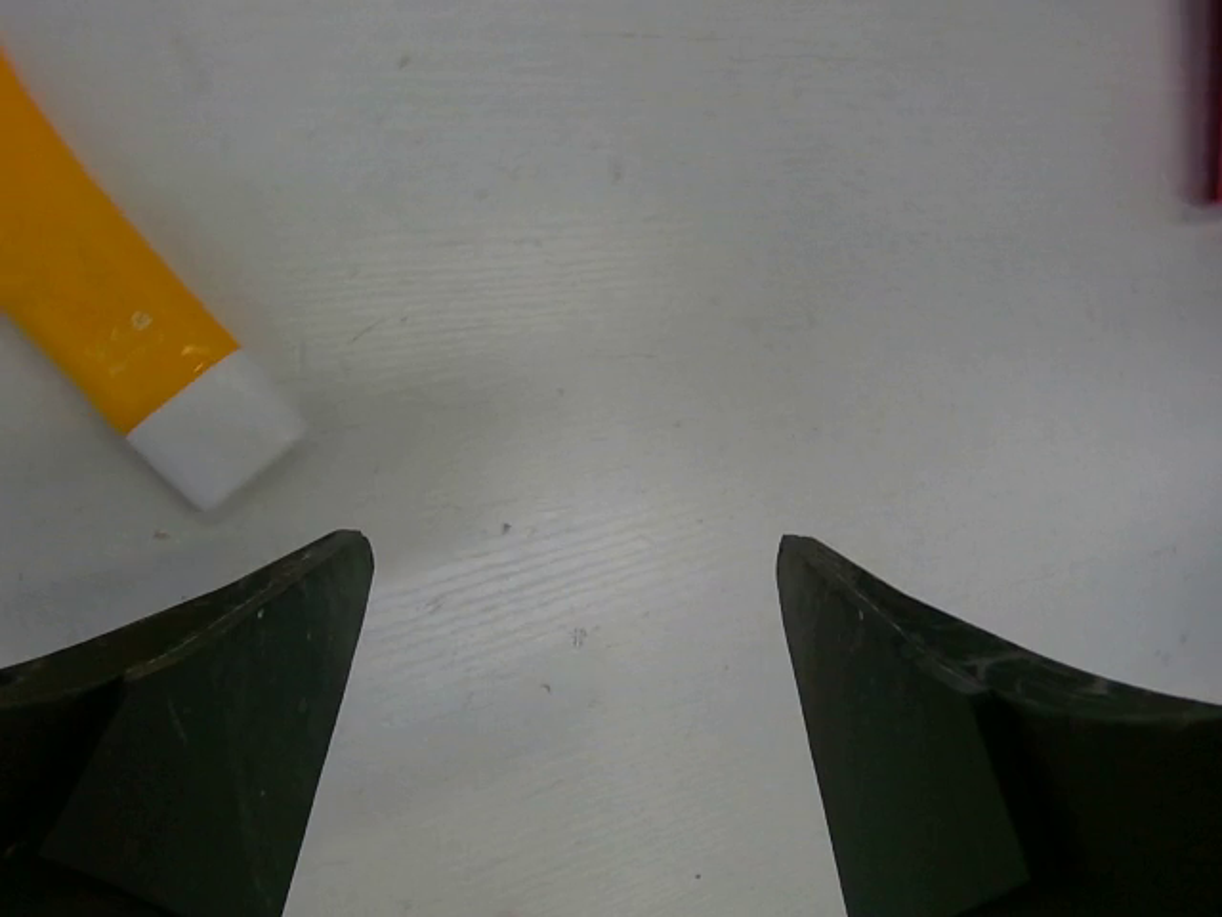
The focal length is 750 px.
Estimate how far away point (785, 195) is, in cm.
25.7
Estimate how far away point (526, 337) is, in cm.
22.7
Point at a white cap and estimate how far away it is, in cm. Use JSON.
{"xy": [226, 425], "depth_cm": 18.2}
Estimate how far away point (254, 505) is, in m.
0.203
